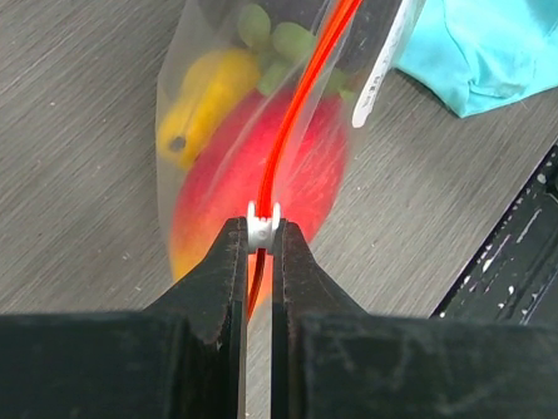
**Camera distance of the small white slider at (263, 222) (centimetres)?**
About 13.8 cm.

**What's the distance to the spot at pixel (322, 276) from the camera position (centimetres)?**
About 10.1 cm.

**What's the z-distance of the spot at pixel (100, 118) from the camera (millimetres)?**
About 331 mm.

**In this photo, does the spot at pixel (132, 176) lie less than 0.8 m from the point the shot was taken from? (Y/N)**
Y.

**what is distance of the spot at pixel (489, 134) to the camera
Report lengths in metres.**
About 0.421 m.

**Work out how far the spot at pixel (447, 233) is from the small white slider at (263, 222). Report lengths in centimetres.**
About 29.4 cm.

